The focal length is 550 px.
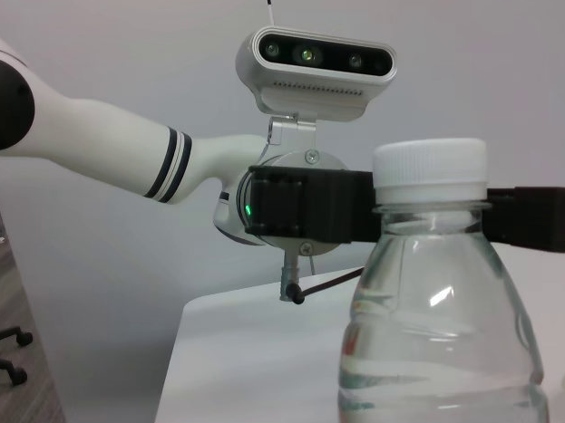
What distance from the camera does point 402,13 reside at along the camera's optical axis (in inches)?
28.77

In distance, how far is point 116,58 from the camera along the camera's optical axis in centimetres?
72.3

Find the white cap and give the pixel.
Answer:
[431, 171]

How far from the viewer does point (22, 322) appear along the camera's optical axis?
2249mm

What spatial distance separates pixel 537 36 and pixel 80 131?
628mm

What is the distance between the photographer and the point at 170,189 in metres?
0.43

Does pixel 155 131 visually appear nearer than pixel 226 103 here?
Yes

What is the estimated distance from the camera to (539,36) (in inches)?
29.38

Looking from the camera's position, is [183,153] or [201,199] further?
[201,199]

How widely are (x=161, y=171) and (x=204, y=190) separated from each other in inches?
13.72

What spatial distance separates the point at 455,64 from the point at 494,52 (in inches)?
2.14

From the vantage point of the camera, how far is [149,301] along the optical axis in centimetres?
79.6

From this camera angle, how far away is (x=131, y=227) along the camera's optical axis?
768 millimetres

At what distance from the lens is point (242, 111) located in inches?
29.68

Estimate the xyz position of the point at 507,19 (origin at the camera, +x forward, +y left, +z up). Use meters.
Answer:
(0.739, -0.300, 0.257)

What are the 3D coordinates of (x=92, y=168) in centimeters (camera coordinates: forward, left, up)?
(40.5, 13.9, 3.2)

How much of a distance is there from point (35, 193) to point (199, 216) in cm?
21.7

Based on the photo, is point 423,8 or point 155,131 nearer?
point 155,131
